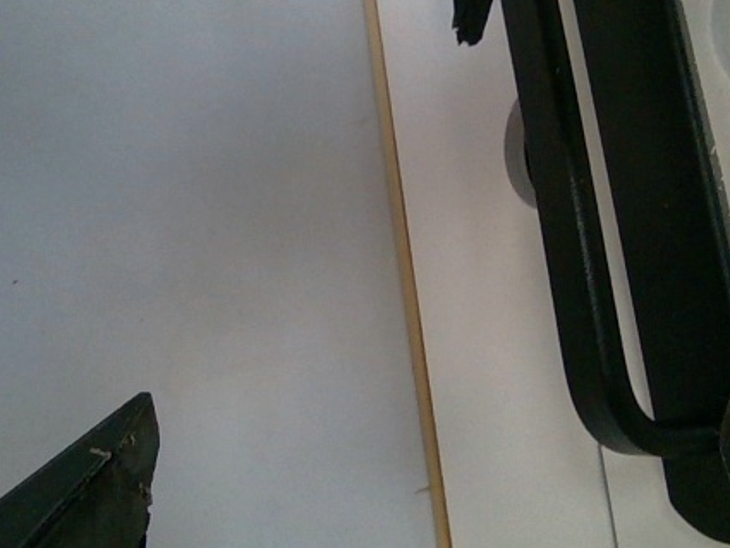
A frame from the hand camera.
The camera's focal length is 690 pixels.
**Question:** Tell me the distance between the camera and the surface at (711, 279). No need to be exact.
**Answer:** around 0.15 m

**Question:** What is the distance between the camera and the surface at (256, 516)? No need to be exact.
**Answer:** around 0.27 m

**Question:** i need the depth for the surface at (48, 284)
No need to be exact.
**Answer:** around 0.26 m

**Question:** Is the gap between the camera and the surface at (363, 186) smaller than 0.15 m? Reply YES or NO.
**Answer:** NO

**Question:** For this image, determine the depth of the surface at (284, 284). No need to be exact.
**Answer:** around 0.29 m

